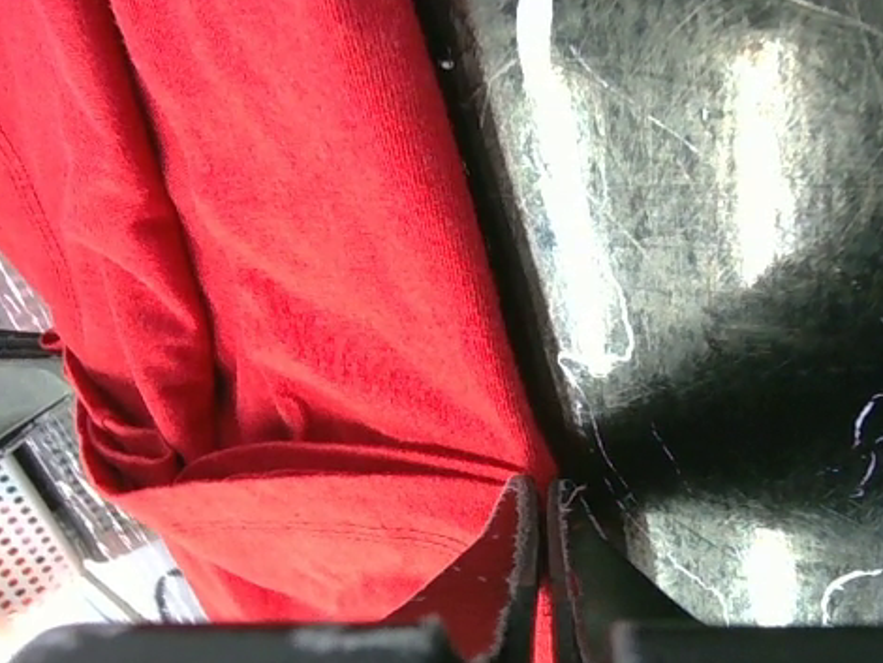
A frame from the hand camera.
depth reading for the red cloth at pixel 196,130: 153 mm
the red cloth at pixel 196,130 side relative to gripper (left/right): left
